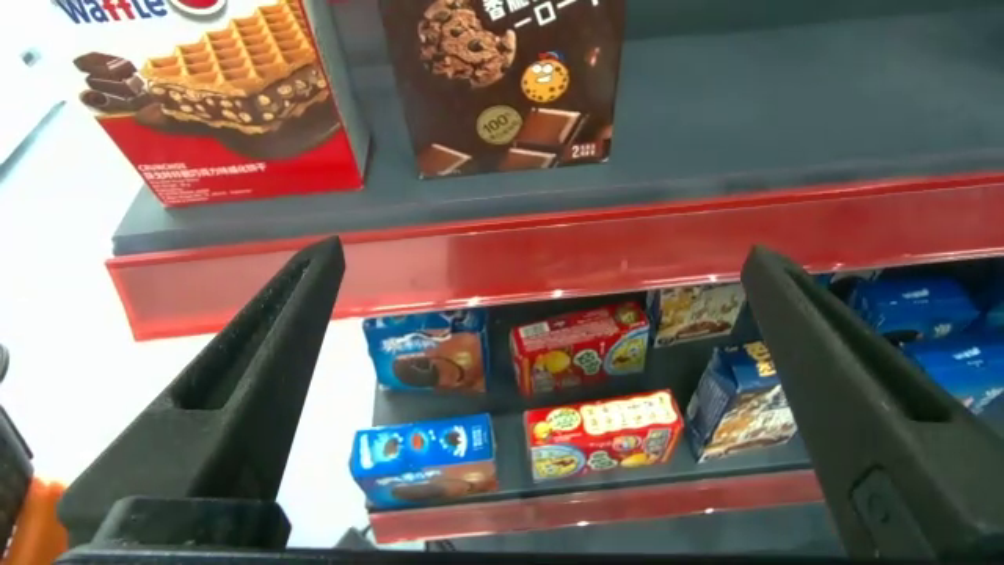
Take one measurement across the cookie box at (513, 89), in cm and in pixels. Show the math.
Real size ≈ 9.0 cm
Edges: (399, 89), (617, 89)
Apparent size = 617 - 399 = 218 px
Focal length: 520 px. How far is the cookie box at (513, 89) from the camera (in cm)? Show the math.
Distance from the camera = focal length · real size / apparent size = 520 · 9.0 / 218 = 21.5 cm
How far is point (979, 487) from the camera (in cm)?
6.7
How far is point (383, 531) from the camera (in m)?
0.52
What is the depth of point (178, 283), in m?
0.23
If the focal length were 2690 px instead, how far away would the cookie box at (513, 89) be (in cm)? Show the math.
Distance from the camera = focal length · real size / apparent size = 2690 · 9.0 / 218 = 111.1 cm
